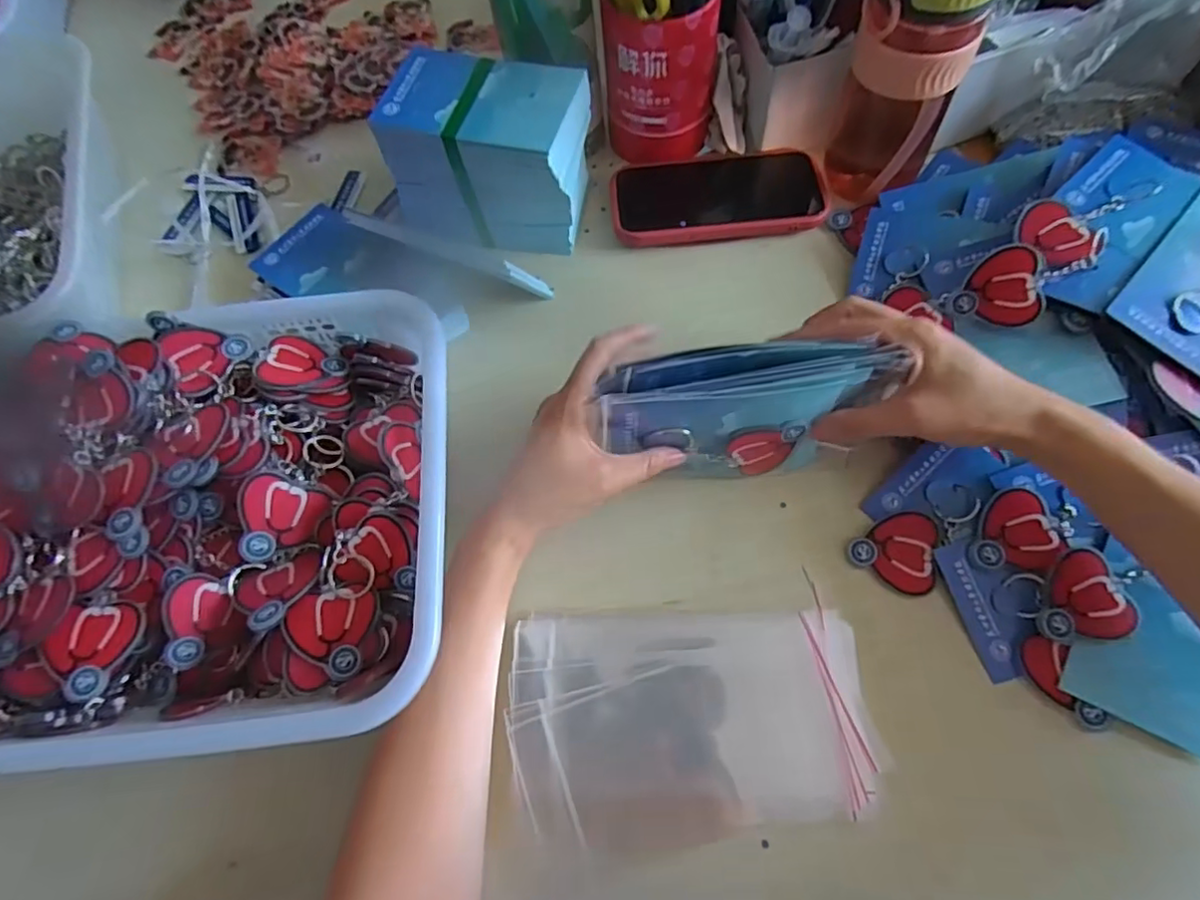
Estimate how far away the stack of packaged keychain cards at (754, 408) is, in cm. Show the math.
Edge pixels: (595, 408), (908, 377)
Physical size: about 19.1 cm
Size in the image = sqrt((908 - 595)^2 + (408 - 377)^2) = 315 px
Focal length: about 610 px
Depth = focal length * physical size / size in the image = 610 * 19.1 / 315 = 37.0 cm
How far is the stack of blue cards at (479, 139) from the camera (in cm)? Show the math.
Edge pixels: (370, 128), (589, 128)
Physical size: about 17.0 cm
Size in the image = 589 - 370 = 219 px
Depth = focal length * physical size / size in the image = 610 * 17.0 / 219 = 47.4 cm
